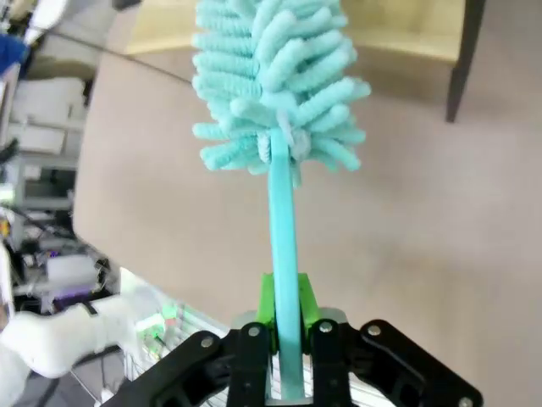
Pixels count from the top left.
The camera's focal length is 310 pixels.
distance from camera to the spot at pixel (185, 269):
51.5 cm.
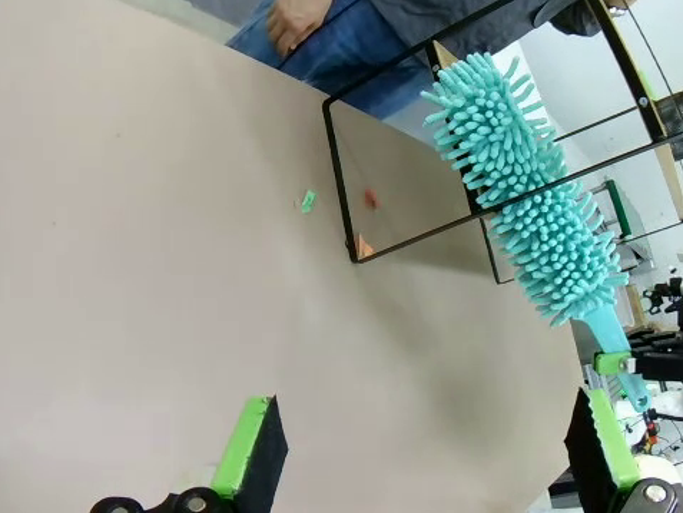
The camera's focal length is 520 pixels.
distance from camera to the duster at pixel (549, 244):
46.0 cm.
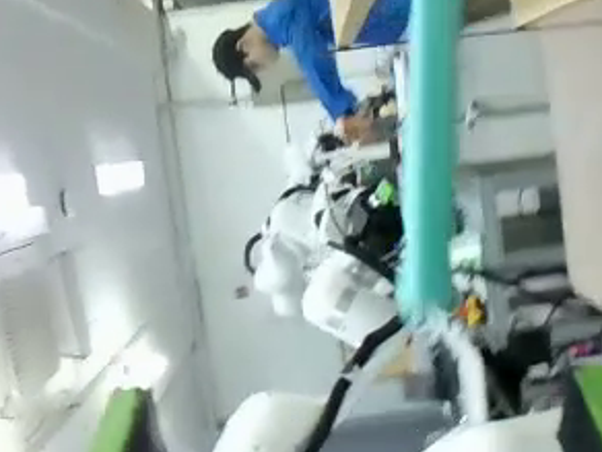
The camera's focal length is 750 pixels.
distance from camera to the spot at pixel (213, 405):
662.7 cm.
